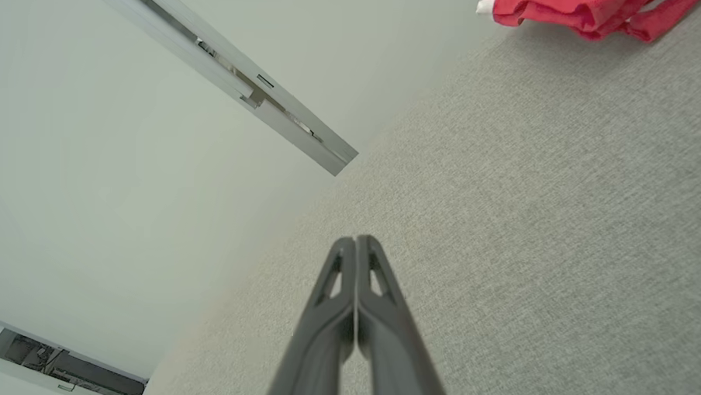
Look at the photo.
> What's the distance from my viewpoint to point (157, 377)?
approximately 60.3cm
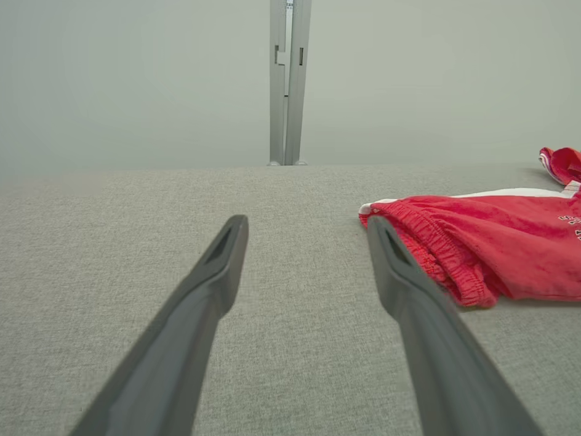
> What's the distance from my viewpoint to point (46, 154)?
approximately 66.5cm
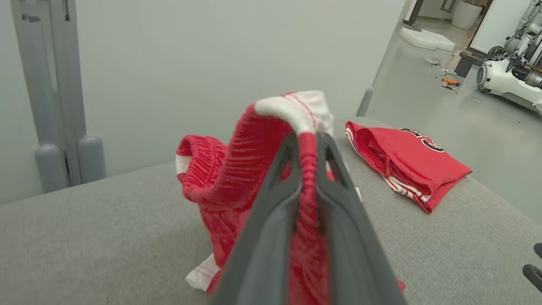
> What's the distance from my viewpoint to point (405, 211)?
approximately 44.2cm
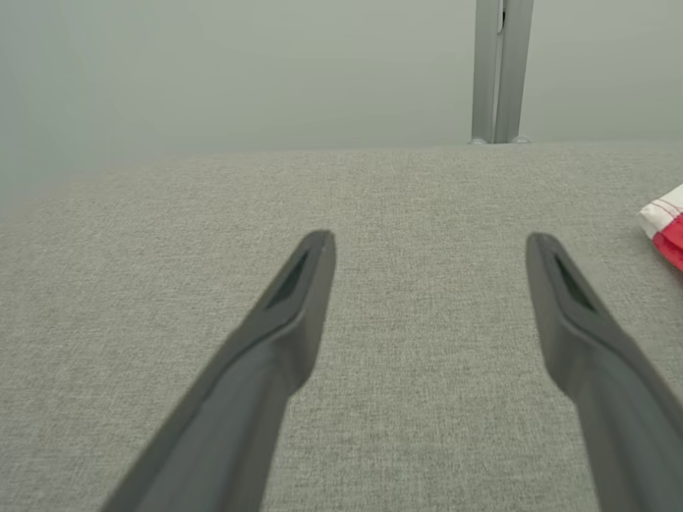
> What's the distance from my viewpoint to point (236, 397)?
approximately 7.0cm
